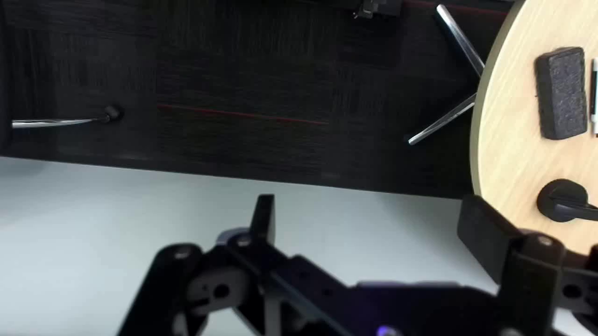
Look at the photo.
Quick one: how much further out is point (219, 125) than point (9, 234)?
489 millimeters.
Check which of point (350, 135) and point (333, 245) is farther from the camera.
Point (350, 135).
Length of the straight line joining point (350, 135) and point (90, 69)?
926 millimeters.
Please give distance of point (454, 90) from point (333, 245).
757 millimeters.
